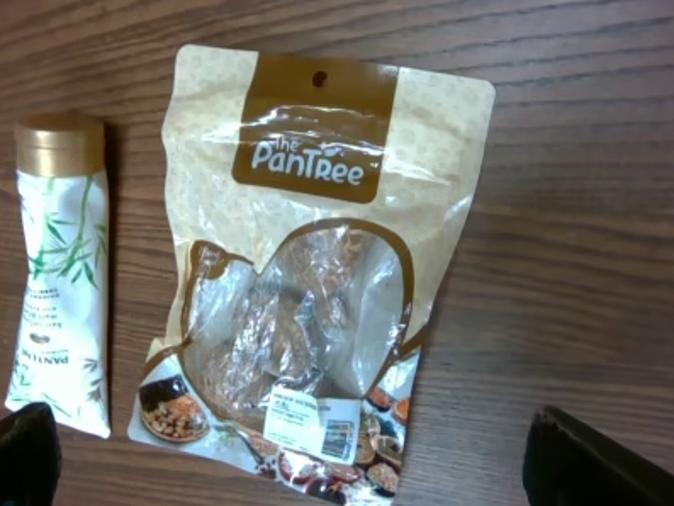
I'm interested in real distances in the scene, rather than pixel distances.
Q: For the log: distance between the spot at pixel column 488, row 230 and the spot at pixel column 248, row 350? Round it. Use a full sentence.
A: Between the spot at pixel column 488, row 230 and the spot at pixel column 248, row 350, the distance is 14 centimetres.
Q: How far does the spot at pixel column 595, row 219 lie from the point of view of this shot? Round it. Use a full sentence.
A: From the lens, the spot at pixel column 595, row 219 is about 25 centimetres away.
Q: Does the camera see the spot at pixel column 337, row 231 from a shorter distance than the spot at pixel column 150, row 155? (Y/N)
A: Y
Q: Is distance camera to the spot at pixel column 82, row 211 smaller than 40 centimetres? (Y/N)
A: Y
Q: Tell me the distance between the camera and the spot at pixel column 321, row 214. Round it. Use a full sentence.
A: The spot at pixel column 321, row 214 appears at a camera distance of 26 centimetres.
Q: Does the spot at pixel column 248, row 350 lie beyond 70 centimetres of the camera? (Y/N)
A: N
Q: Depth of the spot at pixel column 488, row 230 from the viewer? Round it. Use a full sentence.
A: The depth of the spot at pixel column 488, row 230 is 27 centimetres.
